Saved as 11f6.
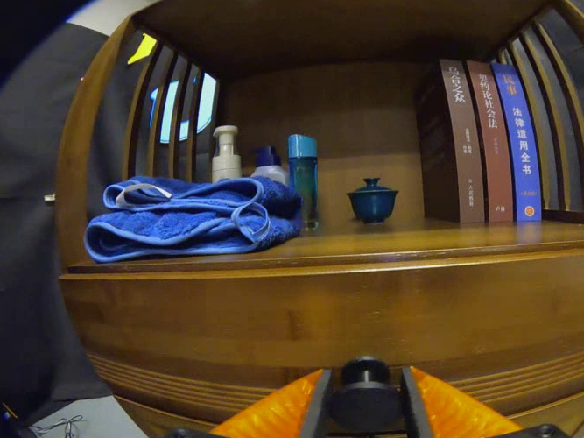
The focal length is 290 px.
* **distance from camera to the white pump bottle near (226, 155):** 0.414 m.
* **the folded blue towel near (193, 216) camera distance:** 0.209 m.
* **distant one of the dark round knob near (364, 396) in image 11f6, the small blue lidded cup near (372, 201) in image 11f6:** The small blue lidded cup.
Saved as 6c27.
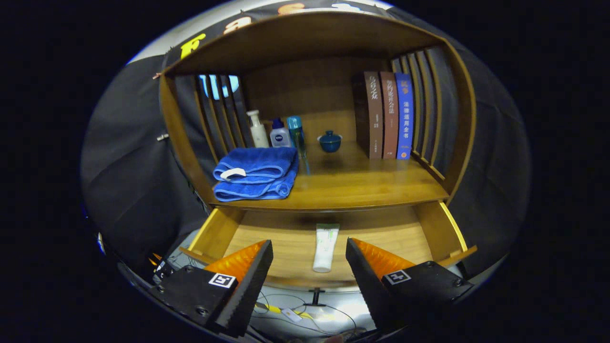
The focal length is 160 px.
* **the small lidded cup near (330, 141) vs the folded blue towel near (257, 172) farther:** The small lidded cup.
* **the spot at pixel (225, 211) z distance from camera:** 0.339 m.
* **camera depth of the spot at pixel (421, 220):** 0.284 m.
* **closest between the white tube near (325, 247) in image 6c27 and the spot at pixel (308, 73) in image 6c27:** The white tube near (325, 247) in image 6c27.
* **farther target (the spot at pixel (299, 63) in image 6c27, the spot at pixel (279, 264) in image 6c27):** The spot at pixel (299, 63) in image 6c27.
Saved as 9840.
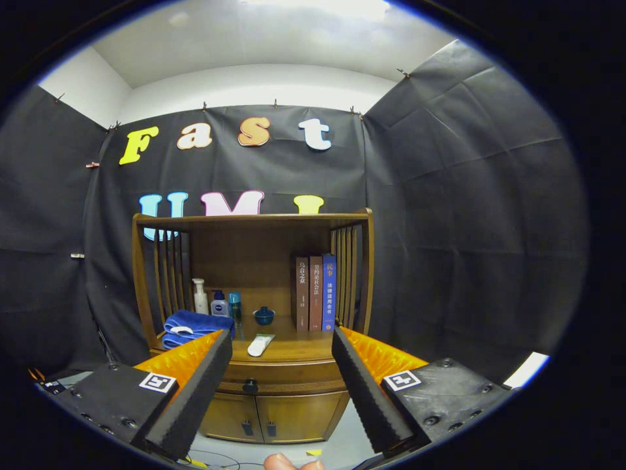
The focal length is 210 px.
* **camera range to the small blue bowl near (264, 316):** 0.634 m.
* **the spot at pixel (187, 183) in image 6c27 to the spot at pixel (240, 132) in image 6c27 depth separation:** 0.504 m.
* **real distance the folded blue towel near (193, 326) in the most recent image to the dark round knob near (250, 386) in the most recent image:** 0.238 m.
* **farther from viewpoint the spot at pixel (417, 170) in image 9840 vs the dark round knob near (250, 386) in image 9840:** The spot at pixel (417, 170) in image 9840.
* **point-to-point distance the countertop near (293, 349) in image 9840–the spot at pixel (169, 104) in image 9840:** 1.892 m.
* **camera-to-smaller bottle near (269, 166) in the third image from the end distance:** 0.417 m.
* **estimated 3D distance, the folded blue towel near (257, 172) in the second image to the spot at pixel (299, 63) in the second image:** 0.433 m.
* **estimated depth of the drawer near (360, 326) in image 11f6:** 0.133 m.
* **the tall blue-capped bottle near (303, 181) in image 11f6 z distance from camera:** 0.377 m.
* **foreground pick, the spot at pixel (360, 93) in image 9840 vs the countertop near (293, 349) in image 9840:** The countertop near (293, 349) in image 9840.
